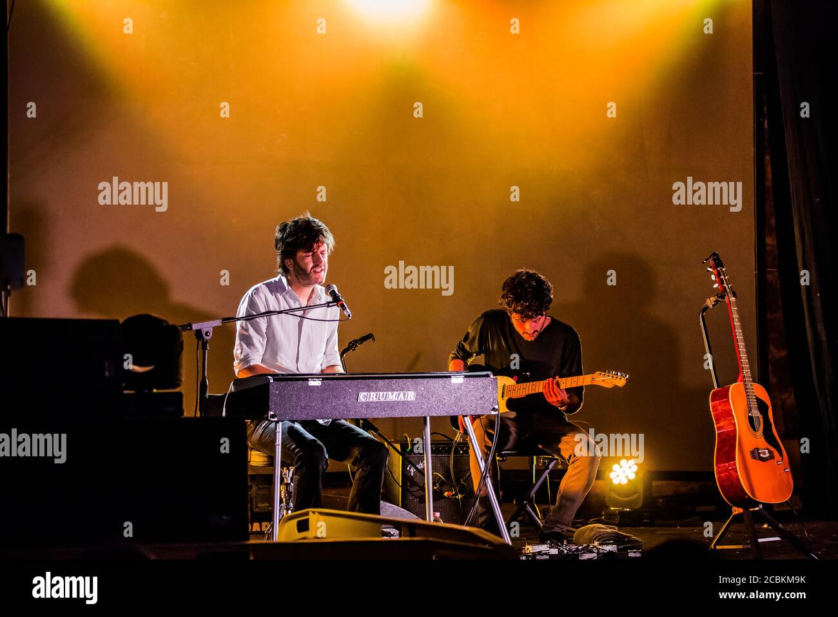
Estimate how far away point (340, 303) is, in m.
3.656
